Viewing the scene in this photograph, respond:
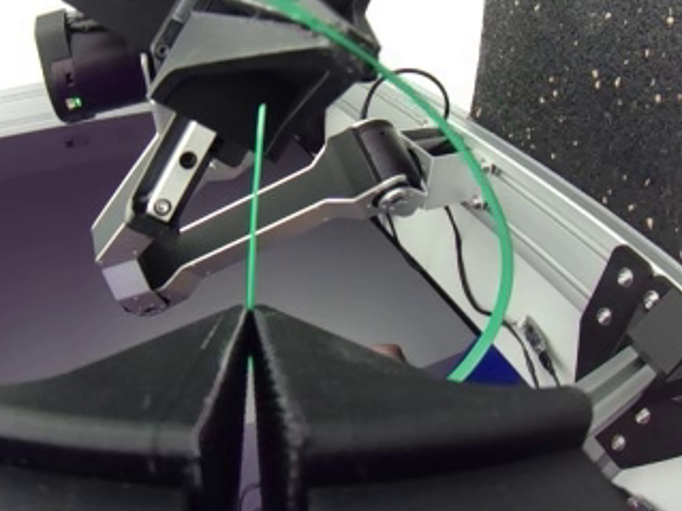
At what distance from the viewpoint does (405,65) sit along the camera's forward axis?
0.59 m

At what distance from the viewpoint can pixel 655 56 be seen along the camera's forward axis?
275 millimetres

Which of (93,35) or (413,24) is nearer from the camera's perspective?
(93,35)

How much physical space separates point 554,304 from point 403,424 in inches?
18.15

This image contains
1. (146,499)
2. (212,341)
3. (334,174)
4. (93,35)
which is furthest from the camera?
(334,174)

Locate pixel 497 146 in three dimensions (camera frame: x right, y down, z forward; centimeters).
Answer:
(15.1, -9.8, 43.9)

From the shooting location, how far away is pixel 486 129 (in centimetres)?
46.8

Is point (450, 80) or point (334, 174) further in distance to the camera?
point (450, 80)

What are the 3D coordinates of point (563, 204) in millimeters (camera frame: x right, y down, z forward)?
(187, -37, 376)

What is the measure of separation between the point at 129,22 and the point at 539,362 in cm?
47.5

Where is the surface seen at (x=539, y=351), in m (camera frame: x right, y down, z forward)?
(0.208, 0.103, 0.470)

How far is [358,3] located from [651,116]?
27.3 cm

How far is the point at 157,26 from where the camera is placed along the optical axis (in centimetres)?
15.7

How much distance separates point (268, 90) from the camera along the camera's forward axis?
13.7 cm

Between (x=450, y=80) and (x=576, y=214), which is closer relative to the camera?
(x=576, y=214)

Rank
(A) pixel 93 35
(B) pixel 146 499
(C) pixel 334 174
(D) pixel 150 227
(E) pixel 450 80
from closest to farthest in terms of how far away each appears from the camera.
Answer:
(B) pixel 146 499 → (D) pixel 150 227 → (A) pixel 93 35 → (C) pixel 334 174 → (E) pixel 450 80

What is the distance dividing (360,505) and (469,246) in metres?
0.54

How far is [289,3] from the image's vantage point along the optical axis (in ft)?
0.24

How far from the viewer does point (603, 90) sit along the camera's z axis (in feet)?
1.08

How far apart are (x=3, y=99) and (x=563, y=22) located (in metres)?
0.70

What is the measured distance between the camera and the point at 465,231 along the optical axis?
0.56 meters

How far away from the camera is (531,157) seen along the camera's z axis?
424 mm

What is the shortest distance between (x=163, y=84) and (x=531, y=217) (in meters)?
0.36
